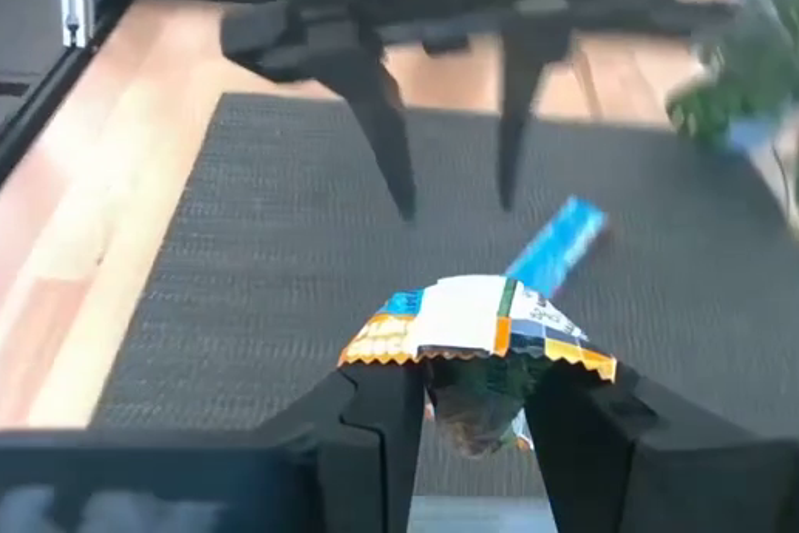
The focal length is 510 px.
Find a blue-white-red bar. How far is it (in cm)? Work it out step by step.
Pixel: (563, 235)
Edges: (538, 230), (578, 262)
Span in the image = √((578 − 538)² + (262 − 230)²) = 51 px
Actual span ≈ 3.7 cm
Distance = focal length × actual span / span in the image = 510 × 3.7 / 51 = 37.0 cm
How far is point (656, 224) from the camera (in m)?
0.40
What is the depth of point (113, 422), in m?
0.27
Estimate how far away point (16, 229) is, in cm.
34.0
